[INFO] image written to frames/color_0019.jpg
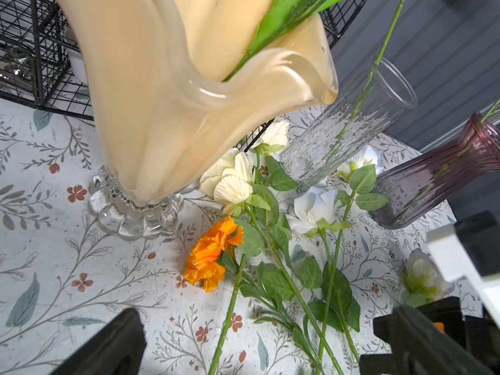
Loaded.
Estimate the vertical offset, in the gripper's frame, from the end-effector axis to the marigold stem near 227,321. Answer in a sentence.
The up/down offset of the marigold stem near 227,321 from the tool axis, in the tool frame, is 13.4 centimetres down.
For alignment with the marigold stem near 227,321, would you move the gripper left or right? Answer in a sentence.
Aligning the TCP with the marigold stem near 227,321 requires a shift to the left.
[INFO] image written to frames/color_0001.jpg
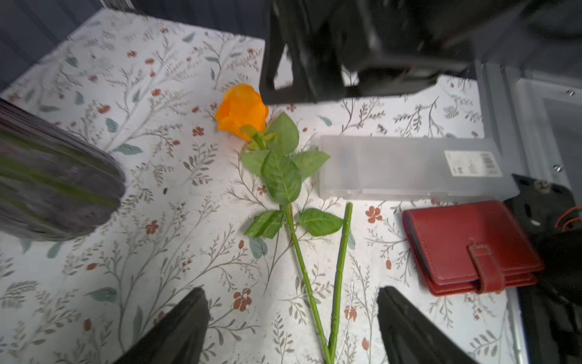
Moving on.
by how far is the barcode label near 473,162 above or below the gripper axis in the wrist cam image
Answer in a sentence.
To bring the jaws onto the barcode label near 473,162 vertically in the wrist view, the gripper should travel 0.4 centimetres up.
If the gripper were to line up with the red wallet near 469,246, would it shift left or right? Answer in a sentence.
Relative to the gripper, the red wallet near 469,246 is on the right.
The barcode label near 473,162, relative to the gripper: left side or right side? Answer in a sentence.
Horizontally, the barcode label near 473,162 is offset from the gripper to the right.
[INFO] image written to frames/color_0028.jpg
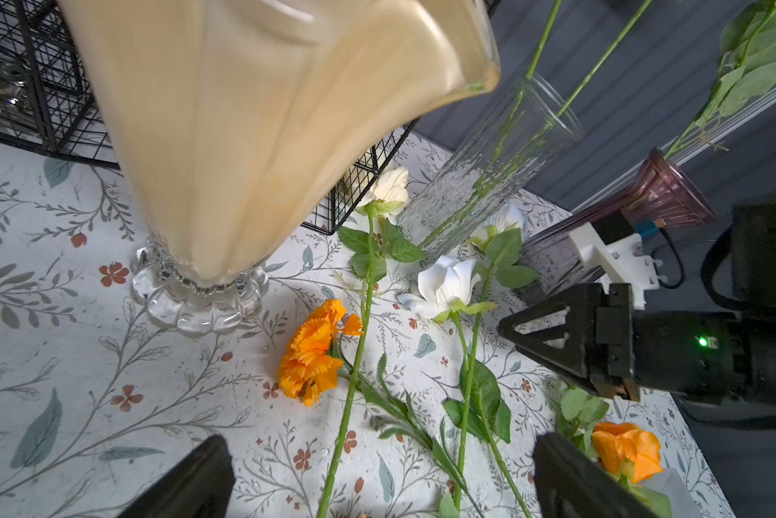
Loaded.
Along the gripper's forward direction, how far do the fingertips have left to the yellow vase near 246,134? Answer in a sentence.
Looking down the gripper's axis, the fingertips are behind the yellow vase near 246,134 by 3.8 centimetres.
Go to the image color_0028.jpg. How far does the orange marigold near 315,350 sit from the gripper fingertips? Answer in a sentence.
The separation between the fingertips and the orange marigold near 315,350 measures 13.7 centimetres.
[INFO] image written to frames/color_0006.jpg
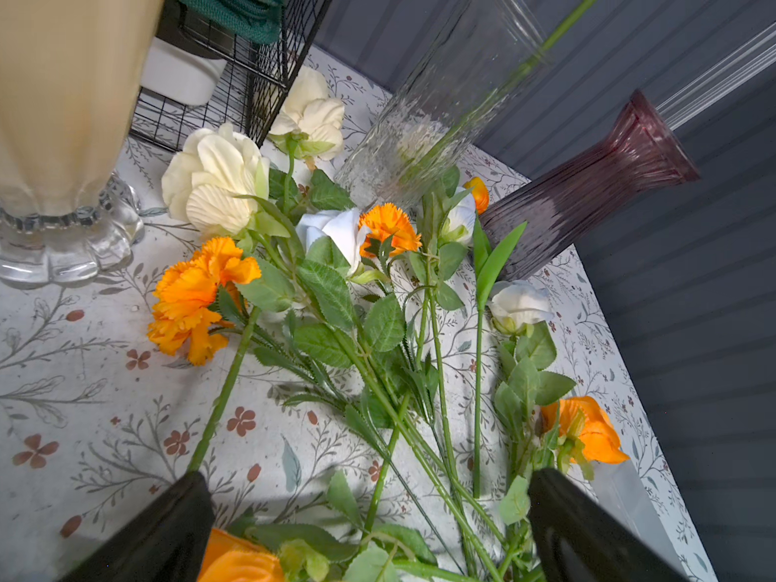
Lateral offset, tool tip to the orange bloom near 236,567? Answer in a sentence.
Taken left-right from the claw, the orange bloom near 236,567 is located 5.2 centimetres left.
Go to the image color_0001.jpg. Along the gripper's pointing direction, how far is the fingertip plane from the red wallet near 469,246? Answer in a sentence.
The approach-axis offset between the TCP and the red wallet near 469,246 is 8.3 centimetres.
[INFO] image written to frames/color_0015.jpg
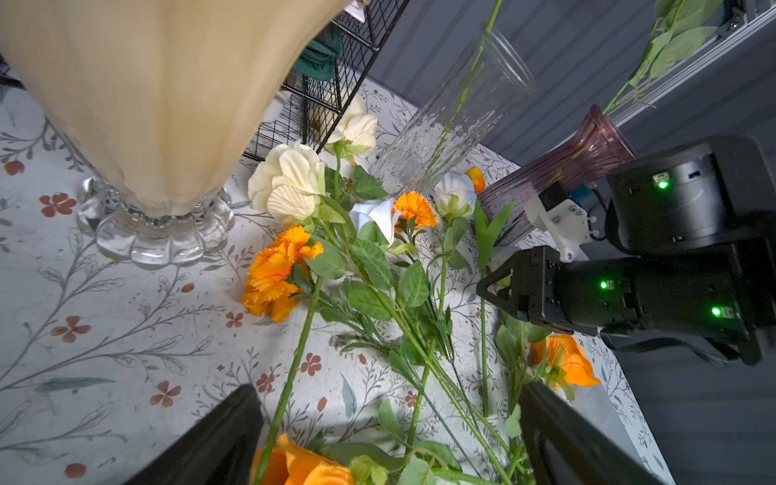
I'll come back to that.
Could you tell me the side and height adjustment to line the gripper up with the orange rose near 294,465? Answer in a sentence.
In the plane at right angles to the fingers, the tool must move to align with the orange rose near 294,465 by 4.9 centimetres left and 7.3 centimetres down.
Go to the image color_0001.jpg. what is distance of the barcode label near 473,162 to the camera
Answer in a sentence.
The distance from the camera to the barcode label near 473,162 is 22.5 centimetres.
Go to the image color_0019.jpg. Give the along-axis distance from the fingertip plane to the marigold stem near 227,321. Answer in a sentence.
Along the tool axis, the marigold stem near 227,321 sits beyond the tool tip by 9.2 centimetres.
